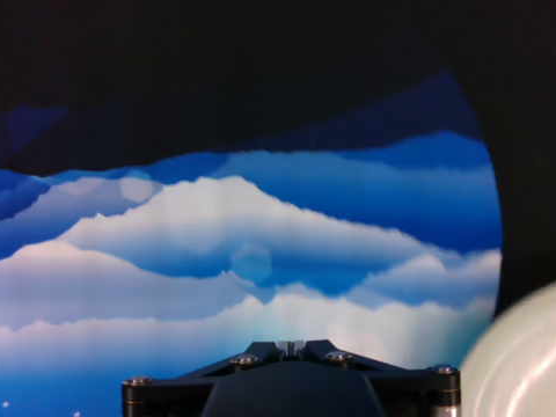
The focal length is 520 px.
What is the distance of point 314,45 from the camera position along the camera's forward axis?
312 mm

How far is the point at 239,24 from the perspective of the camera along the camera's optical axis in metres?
0.310

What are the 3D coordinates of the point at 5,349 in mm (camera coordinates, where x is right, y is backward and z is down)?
(-167, -325, 86)

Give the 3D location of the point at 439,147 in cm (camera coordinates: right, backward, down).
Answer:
(9.9, -31.9, -3.7)

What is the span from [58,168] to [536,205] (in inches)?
11.51

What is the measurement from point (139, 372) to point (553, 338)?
259 millimetres

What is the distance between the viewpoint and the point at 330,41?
12.29 inches

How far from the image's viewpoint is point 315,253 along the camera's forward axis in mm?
323

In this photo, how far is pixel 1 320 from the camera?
1.062 ft

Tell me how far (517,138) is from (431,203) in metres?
0.065

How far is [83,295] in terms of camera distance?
32.3 cm

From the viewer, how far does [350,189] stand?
32.0 cm

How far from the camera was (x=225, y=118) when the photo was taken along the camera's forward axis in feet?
1.034

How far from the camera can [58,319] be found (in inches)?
12.76

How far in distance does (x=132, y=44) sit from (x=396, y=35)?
156 millimetres

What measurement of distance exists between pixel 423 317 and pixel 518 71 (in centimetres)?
16.2

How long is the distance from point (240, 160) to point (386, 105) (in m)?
0.094

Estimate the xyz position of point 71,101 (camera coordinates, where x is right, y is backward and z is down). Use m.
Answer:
(-0.121, -0.313, -0.063)
